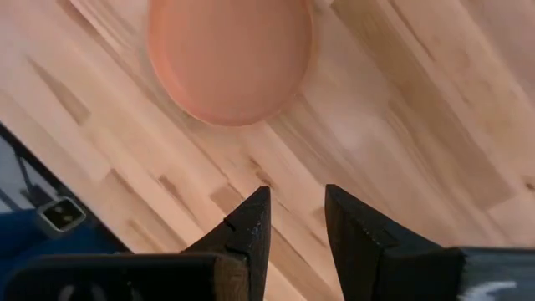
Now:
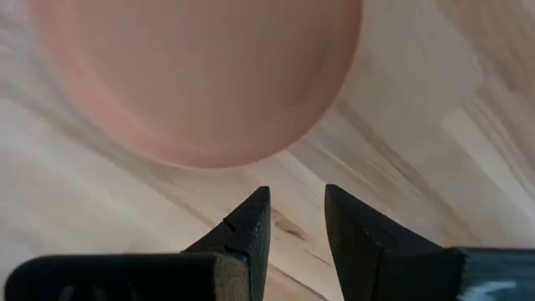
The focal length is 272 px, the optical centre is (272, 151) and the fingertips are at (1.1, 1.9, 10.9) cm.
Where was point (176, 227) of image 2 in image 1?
[194, 164]
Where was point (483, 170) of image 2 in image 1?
[395, 159]
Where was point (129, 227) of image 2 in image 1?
[166, 159]
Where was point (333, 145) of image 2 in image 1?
[295, 124]
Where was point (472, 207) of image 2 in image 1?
[390, 188]
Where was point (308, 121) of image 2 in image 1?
[280, 104]
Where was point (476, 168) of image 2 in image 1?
[391, 157]
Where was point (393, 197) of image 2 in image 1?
[336, 171]
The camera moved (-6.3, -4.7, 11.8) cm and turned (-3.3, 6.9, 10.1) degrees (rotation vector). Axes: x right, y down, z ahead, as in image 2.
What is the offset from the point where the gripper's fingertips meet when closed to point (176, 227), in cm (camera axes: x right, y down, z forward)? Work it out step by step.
In image 1: (194, 164)
Lens distortion: small
Without the rotation = (194, 164) rotated by (3.3, -6.9, -10.1) degrees = (160, 166)
Shift in y = 166 - 227 = -61 px
Pixels from centre = 166 - 151 = 15 px
Depth = (focal length * move down - pixels from centre * move ahead) / shift = (272 * (-4.7) - 15 * 11.8) / (-61) = (-1278.4 - 177) / (-61) = -1455.4 / (-61) = 23.9 cm
Right of the camera = (x - centre x) * depth / focal length = (176 - 272) * 23.9 / 272 = -8.4 cm
Down from the camera = (y - centre y) * depth / focal length = (227 - 151) * 23.9 / 272 = 6.7 cm
Offset = (right, down, depth) - fingertips = (-8.4, 6.7, 23.9) - (1.1, 1.9, 10.9) = (-9.5, 4.8, 13.0) cm
Between the fingers? no
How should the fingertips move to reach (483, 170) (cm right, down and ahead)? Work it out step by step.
In image 1: (395, 159)
Lens distortion: small
Without the rotation = (395, 159) rotated by (3.3, -6.9, -10.1) degrees = (356, 125)
Shift in x = 356 - 483 = -127 px
Pixels from centre = 356 - 272 = 84 px
Depth = (focal length * move right - pixels from centre * move ahead) / shift = (272 * (-6.3) - 84 * 11.8) / (-127) = (-1713.6 - 991.2) / (-127) = -2704.8 / (-127) = 21.3 cm
Right of the camera: about 16.8 cm
Down from the camera: about 1.5 cm
Offset = (right, down, depth) - fingertips = (16.8, 1.5, 21.3) - (1.1, 1.9, 10.9) = (15.7, -0.4, 10.4) cm
Between the fingers? no
